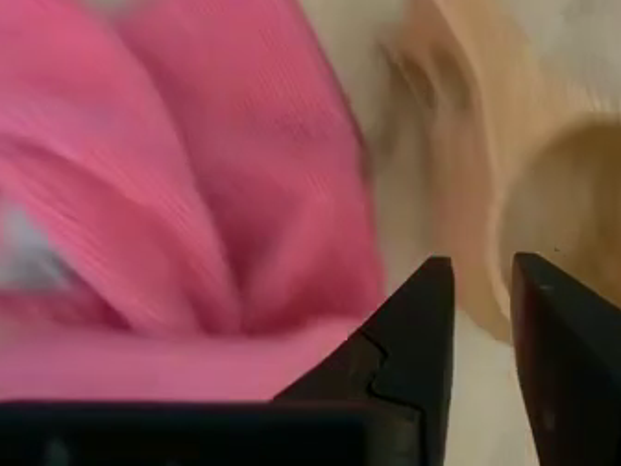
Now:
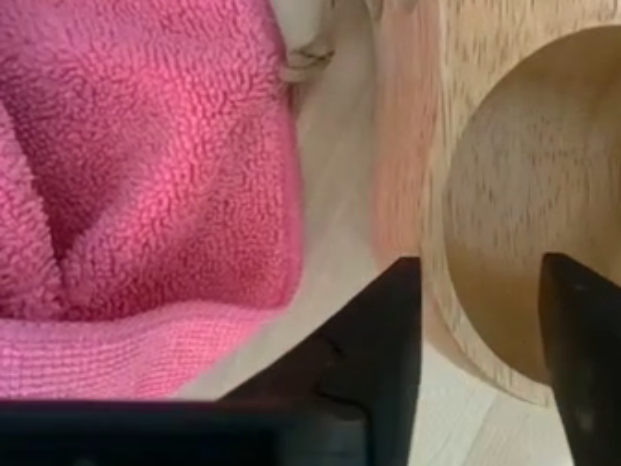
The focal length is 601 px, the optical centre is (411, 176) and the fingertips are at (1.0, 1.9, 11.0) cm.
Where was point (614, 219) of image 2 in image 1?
[601, 234]
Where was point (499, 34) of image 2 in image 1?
[523, 136]
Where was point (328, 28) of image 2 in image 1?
[391, 118]
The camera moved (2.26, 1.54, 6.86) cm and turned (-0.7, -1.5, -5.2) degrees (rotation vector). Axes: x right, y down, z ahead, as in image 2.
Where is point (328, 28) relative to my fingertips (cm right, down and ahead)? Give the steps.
Match in image 1: (391, 118)
Lens distortion: small
With the camera's turn undone = (391, 118) rotated by (0.7, 1.5, 5.2) degrees = (412, 110)
Parallax in x = 412 − 328 = 84 px
Pixels from centre = 412 − 411 = 1 px
Depth = (focal length × move right − pixels from centre × move ahead) / parallax = (601 × 2.26 − 1 × 6.86) / 84 = (1358.26 − 6.86) / 84 = 1351.4 / 84 = 16.1 cm
Right of the camera = (x − centre x) × depth / focal length = (328 − 411) × 16.1 / 601 = -2.2 cm
Down from the camera = (y − centre y) × depth / focal length = (28 − 176) × 16.1 / 601 = -4.0 cm
From the fingertips = (right, down, depth) − fingertips = (-2.2, -4.0, 16.1) − (1.0, 1.9, 11.0) = (-3.2, -5.9, 5.1) cm
Between the fingers? no
